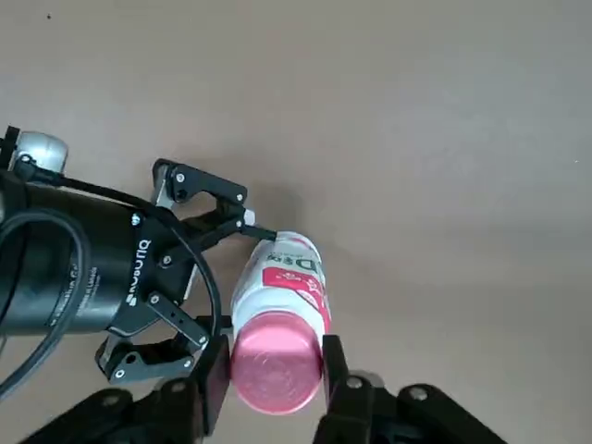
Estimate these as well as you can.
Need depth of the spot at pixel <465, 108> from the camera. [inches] approximately 13.0 in
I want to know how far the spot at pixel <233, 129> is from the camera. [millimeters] approximately 333 mm
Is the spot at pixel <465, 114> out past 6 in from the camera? yes
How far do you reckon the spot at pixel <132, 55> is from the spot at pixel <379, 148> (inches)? approximately 9.6 in
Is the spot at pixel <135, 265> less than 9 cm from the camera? no
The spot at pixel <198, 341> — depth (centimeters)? approximately 23.1 cm
